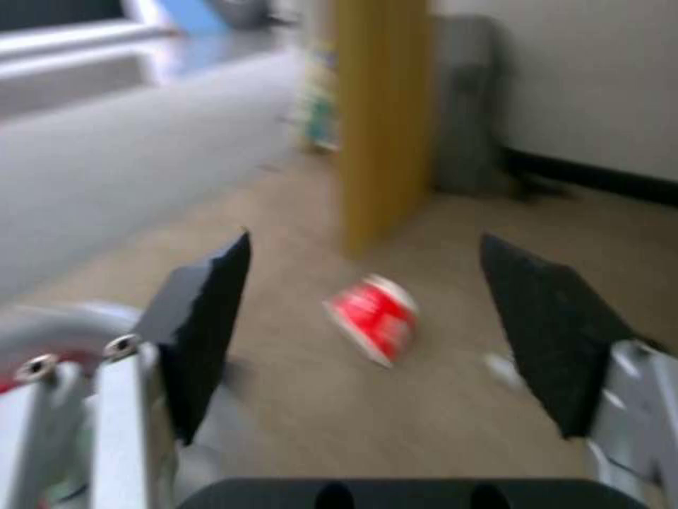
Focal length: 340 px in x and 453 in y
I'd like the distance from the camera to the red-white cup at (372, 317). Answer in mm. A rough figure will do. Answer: Approx. 629 mm
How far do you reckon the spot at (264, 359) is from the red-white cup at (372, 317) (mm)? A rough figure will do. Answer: Approx. 207 mm
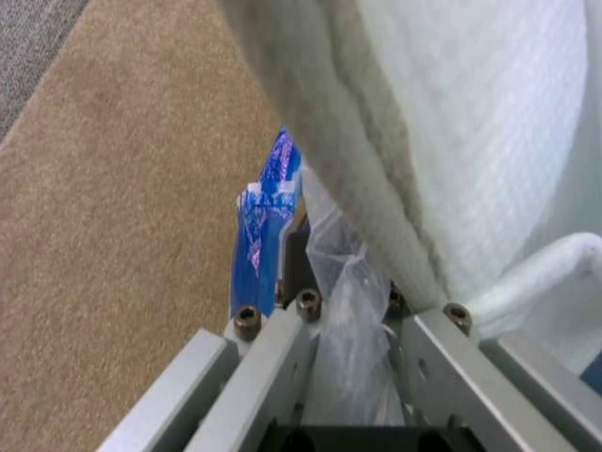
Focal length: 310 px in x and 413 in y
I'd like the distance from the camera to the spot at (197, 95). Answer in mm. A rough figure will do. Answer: Approx. 416 mm
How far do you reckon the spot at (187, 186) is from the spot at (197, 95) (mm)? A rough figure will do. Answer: Approx. 104 mm
